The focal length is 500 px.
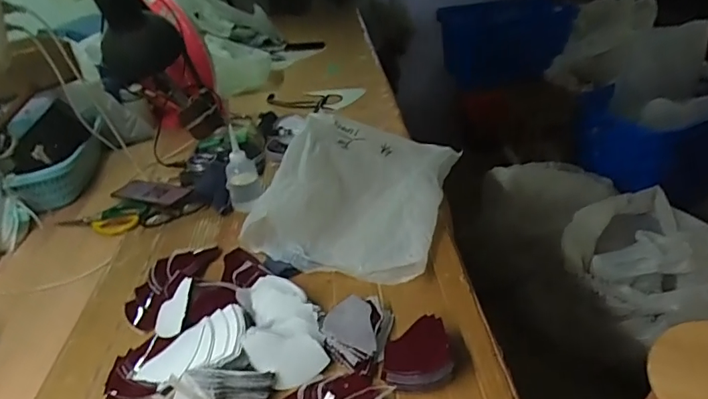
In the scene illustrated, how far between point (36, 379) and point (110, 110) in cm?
84.1

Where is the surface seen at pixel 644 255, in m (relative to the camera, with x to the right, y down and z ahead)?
(0.886, 0.170, 1.513)

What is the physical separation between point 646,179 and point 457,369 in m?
1.75

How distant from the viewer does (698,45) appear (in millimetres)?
2083

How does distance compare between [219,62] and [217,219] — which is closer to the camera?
[217,219]

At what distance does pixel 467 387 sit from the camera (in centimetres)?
60.0

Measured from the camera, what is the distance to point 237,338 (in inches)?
25.06

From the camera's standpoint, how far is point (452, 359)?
2.021ft

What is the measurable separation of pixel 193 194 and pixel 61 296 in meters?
0.30

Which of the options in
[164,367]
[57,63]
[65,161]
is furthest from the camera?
[65,161]

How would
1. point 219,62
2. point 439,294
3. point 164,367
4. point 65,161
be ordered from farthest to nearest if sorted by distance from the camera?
1. point 219,62
2. point 65,161
3. point 439,294
4. point 164,367

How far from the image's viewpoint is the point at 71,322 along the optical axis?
2.564 feet

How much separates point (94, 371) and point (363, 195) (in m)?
0.52

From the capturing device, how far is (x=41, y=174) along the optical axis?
39.83 inches

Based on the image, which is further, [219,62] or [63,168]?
[219,62]

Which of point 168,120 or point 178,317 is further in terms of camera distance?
point 168,120

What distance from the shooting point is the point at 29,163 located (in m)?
1.07

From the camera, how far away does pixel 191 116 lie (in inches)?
47.74

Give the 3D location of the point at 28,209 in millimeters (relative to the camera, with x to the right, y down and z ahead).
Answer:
(-657, 21, 1003)

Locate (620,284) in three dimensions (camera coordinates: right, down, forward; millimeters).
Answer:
(793, 252, 1477)

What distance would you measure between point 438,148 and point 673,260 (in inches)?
33.47

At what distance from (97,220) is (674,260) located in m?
1.52

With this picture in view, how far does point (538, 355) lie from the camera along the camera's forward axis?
1.47m
